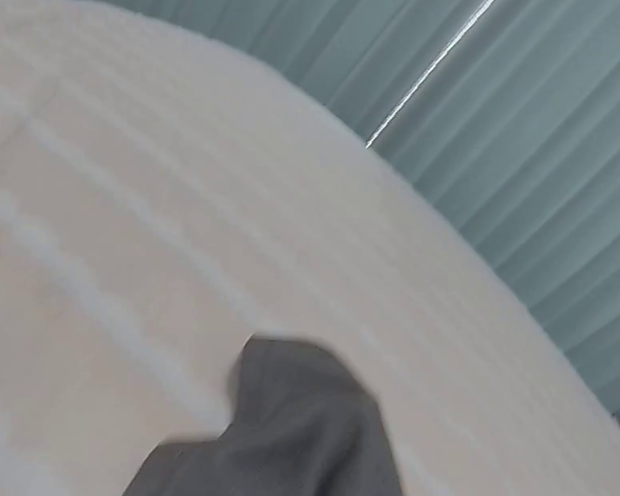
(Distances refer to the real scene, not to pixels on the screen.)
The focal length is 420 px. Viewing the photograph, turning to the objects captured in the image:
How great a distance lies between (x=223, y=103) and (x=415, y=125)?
1.003 meters

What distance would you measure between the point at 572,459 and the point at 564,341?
1.036m

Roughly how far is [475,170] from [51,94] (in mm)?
1318

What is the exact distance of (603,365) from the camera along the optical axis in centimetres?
132.9

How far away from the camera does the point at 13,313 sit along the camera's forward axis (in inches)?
5.13

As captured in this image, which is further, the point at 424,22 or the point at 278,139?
the point at 424,22

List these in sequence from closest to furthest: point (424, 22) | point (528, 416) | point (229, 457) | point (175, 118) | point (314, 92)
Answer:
point (229, 457)
point (175, 118)
point (528, 416)
point (424, 22)
point (314, 92)

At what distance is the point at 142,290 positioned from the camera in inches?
7.30

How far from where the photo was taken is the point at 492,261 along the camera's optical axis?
1.415m

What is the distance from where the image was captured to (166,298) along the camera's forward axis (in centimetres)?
19.2

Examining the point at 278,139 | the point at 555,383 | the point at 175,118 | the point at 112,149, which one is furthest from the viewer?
the point at 555,383

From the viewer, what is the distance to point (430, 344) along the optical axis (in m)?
0.380

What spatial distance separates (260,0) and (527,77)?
0.918 metres

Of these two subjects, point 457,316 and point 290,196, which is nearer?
point 290,196

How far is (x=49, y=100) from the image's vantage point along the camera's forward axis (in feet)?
0.893

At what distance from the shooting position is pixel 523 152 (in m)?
1.315

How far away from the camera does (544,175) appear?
1305mm

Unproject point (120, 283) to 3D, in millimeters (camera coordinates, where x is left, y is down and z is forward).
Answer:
(87, 13, 180)

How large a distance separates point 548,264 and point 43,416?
1.521 metres

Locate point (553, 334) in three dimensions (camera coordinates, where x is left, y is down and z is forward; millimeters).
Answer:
(-866, 257, 1381)

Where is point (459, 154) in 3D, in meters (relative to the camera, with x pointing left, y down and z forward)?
(-0.484, -0.313, 1.385)

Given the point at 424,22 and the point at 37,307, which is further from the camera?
the point at 424,22

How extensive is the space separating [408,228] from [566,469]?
0.418 m
